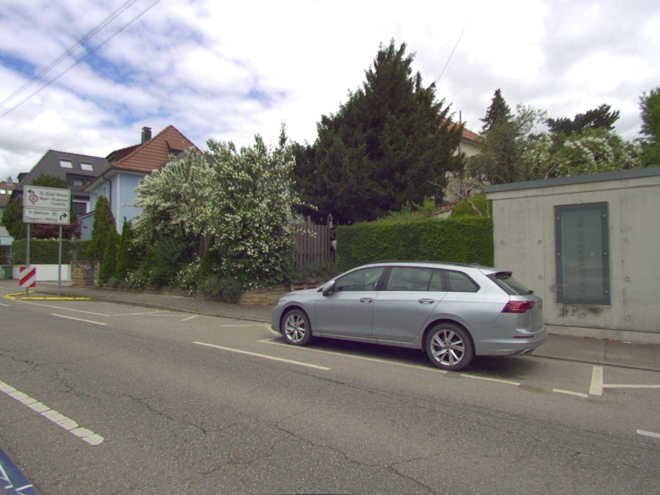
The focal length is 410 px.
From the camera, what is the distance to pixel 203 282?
1420 centimetres

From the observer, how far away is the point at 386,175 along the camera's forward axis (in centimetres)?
1566

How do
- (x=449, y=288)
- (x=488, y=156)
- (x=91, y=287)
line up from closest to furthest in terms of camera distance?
1. (x=449, y=288)
2. (x=91, y=287)
3. (x=488, y=156)

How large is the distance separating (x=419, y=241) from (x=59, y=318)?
30.3 feet

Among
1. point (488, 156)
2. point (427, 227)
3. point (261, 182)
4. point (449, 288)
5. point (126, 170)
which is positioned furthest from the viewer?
point (126, 170)

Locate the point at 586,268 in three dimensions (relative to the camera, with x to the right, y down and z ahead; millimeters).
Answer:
(4849, 387, 7956)

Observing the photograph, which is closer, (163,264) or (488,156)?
(163,264)

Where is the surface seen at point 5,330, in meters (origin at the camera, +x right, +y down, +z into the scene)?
(-6.63, 1.64, 8.20)

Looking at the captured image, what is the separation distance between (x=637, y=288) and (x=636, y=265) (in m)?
0.40

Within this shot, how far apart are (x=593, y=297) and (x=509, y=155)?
10.8m

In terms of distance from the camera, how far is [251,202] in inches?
501

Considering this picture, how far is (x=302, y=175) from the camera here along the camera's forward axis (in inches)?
697

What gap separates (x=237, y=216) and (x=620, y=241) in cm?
926

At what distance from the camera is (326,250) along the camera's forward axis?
1558 cm

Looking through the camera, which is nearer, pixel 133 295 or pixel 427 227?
pixel 427 227

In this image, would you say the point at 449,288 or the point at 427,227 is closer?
the point at 449,288

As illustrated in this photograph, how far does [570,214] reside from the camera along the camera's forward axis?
8.09 meters

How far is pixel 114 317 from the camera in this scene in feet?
35.3

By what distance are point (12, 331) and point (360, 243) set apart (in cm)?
777

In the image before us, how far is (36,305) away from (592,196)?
53.2ft

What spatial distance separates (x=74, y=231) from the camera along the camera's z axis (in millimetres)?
30317

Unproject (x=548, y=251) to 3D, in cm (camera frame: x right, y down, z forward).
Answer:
(428, 7, 821)

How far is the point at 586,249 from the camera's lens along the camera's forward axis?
314 inches
